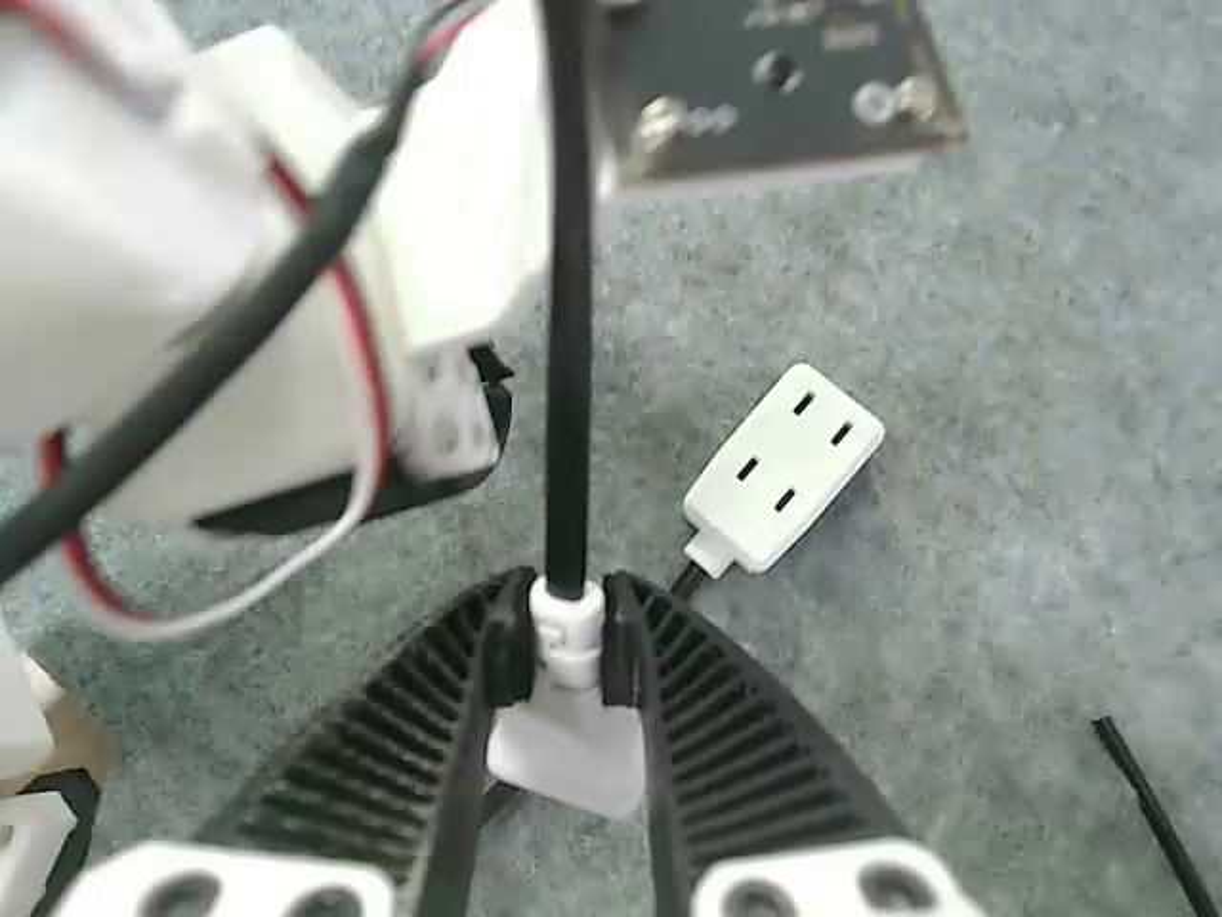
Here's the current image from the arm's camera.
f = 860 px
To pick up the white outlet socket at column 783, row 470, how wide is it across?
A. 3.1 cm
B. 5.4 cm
A.
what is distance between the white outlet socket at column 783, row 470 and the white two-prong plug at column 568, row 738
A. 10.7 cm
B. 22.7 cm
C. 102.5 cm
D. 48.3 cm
A.
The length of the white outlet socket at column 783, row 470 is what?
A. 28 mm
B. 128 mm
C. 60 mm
C.
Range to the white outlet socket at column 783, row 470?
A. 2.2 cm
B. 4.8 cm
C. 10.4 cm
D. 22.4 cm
D.
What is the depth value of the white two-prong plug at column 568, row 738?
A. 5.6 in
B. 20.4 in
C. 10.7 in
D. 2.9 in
A.
